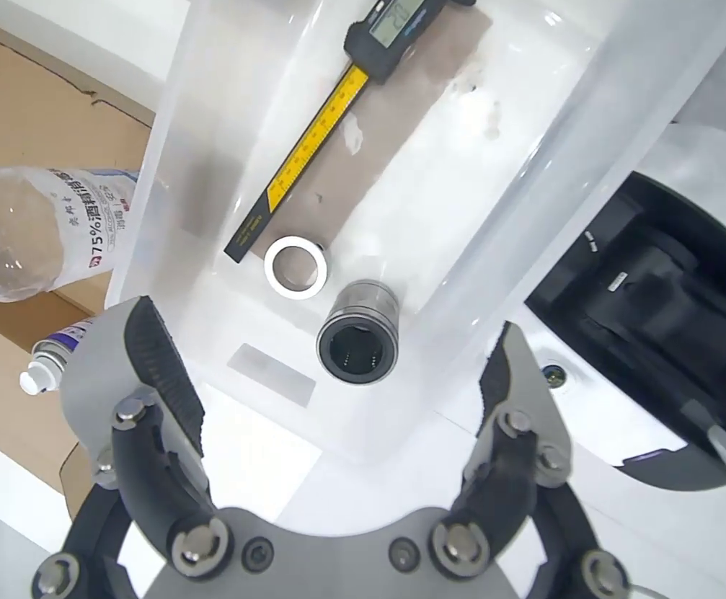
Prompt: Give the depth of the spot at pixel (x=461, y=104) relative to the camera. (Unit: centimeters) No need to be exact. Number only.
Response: 23

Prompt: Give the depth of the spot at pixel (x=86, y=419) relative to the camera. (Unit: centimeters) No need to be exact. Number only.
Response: 8

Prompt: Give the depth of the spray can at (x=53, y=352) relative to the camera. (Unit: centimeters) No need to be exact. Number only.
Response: 22

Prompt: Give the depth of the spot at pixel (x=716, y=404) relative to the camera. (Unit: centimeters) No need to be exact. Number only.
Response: 62

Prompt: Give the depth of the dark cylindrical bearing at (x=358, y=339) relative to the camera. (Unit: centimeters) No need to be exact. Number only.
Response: 22

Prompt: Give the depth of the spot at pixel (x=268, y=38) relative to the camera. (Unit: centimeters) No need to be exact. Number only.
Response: 21

